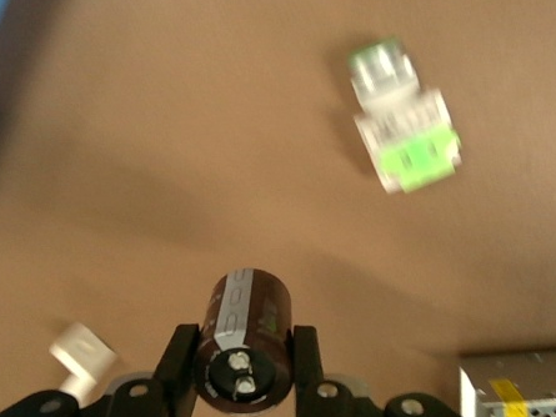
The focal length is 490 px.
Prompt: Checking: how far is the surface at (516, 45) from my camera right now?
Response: 221 mm.

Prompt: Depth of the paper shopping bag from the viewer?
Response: Not in view.

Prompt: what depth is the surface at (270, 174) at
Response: 245 mm.

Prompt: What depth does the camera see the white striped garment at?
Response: Can't see any white striped garment.

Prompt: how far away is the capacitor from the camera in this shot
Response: 138 mm.

